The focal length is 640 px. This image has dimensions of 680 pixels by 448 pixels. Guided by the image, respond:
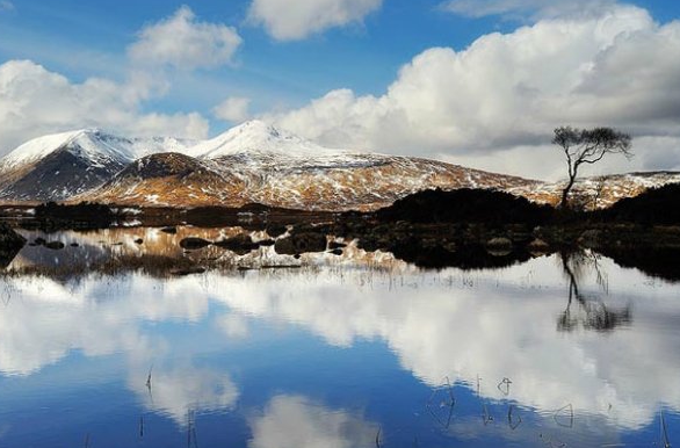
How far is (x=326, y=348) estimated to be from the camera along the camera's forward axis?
1913cm

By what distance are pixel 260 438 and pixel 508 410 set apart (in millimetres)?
5322

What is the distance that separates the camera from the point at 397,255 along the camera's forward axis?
52395 mm

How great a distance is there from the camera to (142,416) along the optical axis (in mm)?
13293

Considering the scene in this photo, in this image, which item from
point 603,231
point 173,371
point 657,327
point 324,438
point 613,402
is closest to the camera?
point 324,438

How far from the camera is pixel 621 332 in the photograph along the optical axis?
2153cm

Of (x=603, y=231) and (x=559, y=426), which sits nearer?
(x=559, y=426)

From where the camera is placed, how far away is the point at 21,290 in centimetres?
3120

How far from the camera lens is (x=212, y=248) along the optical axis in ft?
196

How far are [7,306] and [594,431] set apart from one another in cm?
2328

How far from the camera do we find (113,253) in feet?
180

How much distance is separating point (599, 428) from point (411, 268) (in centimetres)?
2964

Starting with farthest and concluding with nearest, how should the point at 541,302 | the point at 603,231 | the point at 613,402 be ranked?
the point at 603,231
the point at 541,302
the point at 613,402

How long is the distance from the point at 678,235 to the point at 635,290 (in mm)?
48201

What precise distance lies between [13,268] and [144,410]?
32.3 meters

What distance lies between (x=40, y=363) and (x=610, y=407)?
14394 millimetres

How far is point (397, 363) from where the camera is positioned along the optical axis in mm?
17349

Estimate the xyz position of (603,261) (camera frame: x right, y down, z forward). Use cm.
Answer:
(1965, 281, 4732)

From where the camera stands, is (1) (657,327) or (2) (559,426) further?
(1) (657,327)

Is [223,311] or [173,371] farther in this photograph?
[223,311]

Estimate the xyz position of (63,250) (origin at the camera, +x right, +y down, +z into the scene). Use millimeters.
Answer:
(-24960, 2347, 58416)

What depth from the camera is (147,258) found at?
49.5 metres

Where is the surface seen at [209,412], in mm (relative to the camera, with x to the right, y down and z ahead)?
(-2685, 3881, 13348)
